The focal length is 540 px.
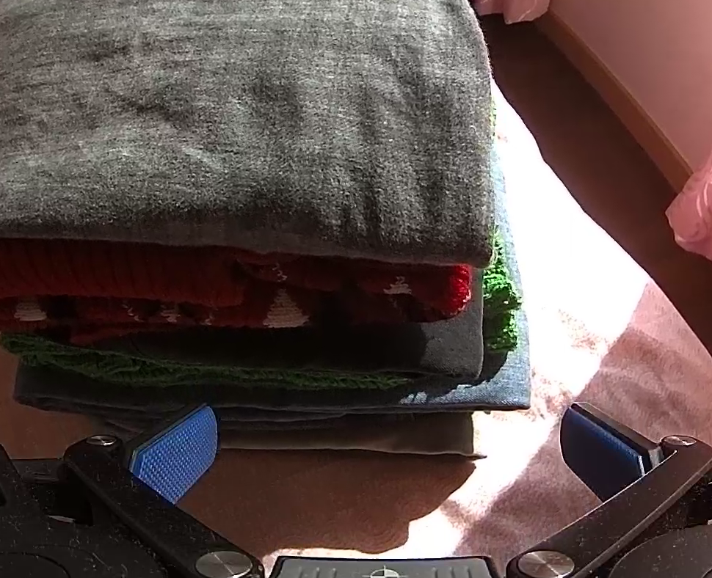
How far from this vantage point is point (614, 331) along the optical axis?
0.343m

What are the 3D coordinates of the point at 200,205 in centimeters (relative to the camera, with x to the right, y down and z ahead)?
(-4.7, -2.5, 16.0)

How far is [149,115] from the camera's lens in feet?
0.566

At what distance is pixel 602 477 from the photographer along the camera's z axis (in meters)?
0.107

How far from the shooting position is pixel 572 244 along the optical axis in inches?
14.78

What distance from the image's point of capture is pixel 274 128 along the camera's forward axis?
16.6 cm

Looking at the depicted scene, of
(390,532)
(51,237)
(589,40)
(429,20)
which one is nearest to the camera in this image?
(51,237)

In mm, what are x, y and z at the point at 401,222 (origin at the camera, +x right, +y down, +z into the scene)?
(14, -20, 169)

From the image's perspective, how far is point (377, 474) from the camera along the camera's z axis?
32.0 centimetres

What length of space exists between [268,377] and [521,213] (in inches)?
8.78

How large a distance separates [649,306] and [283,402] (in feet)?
0.856

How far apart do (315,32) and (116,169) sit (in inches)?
3.28

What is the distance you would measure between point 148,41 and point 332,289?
0.120 metres

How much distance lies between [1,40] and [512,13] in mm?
1284

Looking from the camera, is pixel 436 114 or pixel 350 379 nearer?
pixel 436 114

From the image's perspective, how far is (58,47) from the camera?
192mm

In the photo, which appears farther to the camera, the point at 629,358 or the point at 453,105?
the point at 629,358

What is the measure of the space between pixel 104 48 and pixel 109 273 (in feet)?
0.303

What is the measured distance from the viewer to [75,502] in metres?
0.081

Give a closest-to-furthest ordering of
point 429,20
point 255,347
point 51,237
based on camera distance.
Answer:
point 51,237 → point 429,20 → point 255,347

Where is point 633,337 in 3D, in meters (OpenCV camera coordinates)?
(0.189, 0.034, 0.341)

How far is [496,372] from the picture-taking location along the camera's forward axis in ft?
0.876

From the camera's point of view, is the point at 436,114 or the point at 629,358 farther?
the point at 629,358
